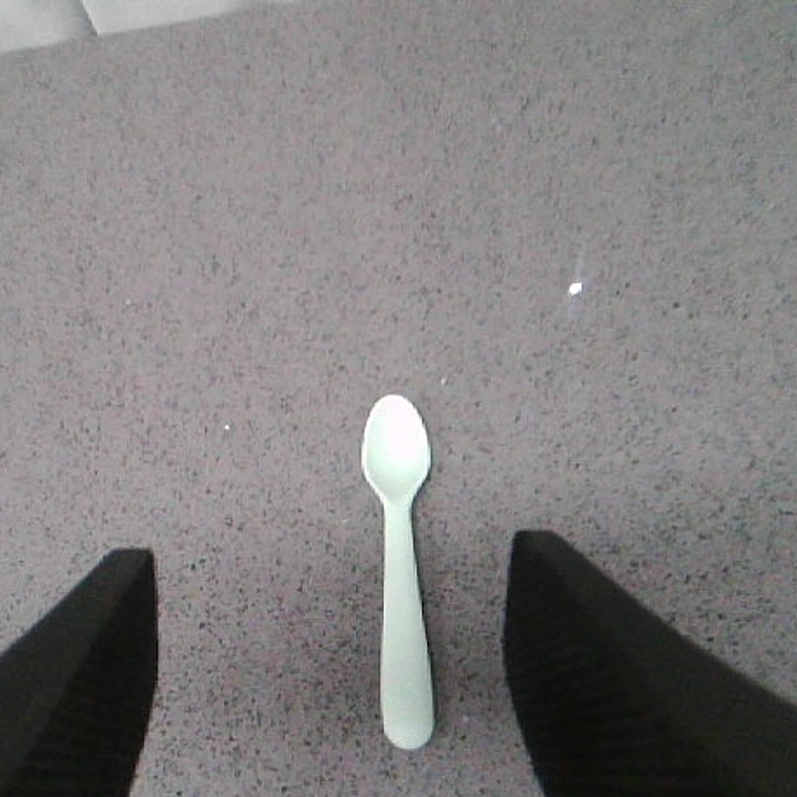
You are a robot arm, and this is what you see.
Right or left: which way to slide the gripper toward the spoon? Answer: right
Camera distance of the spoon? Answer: roughly 41.5 cm
